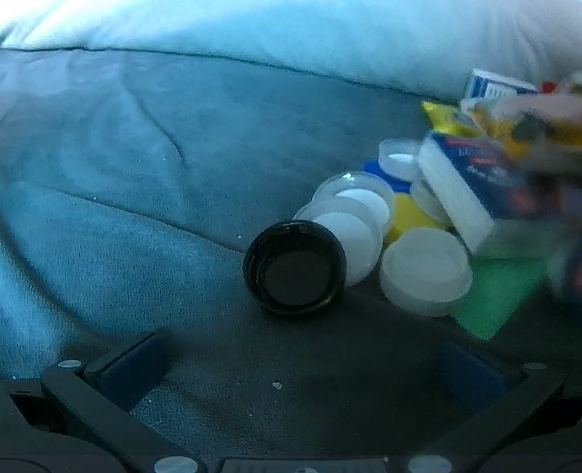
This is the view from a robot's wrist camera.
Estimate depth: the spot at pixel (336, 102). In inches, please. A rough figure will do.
15
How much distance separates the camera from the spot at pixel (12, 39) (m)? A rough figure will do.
0.47
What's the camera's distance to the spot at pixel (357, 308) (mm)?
170
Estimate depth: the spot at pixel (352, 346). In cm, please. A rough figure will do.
15
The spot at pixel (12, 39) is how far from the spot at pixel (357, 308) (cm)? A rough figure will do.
60
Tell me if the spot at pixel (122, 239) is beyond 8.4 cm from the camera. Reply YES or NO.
YES.
